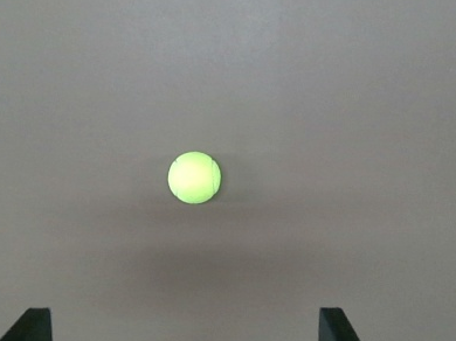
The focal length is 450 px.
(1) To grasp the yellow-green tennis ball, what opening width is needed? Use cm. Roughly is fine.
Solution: 6 cm
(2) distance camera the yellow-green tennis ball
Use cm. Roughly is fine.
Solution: 56 cm
